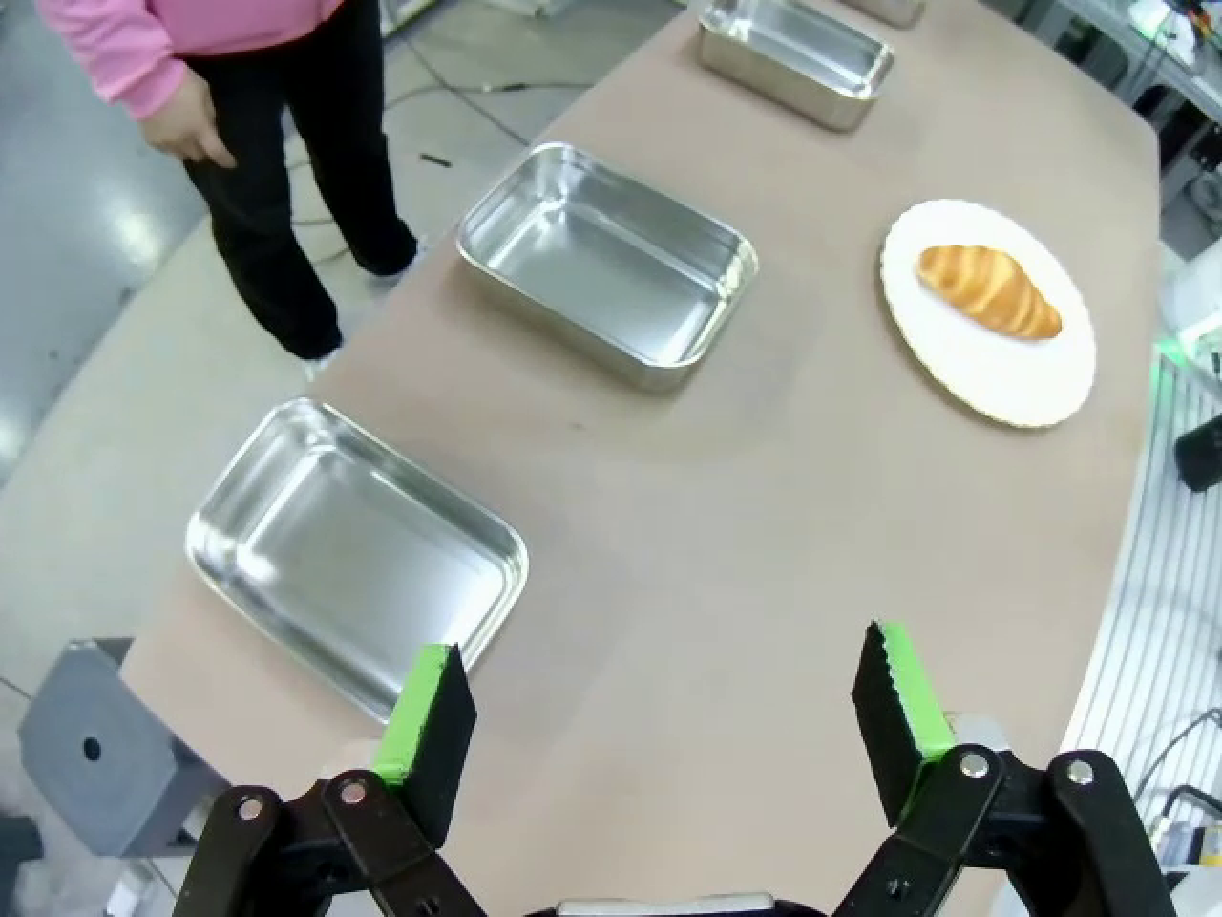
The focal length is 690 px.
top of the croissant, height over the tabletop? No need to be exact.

Around 5 centimetres.

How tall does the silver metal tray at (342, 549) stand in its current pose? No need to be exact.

Around 5 centimetres.

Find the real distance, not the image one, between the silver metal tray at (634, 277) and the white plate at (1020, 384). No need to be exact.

Around 32 centimetres.

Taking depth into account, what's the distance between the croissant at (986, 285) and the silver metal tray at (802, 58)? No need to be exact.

Around 33 centimetres.

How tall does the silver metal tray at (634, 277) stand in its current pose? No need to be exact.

Around 5 centimetres.

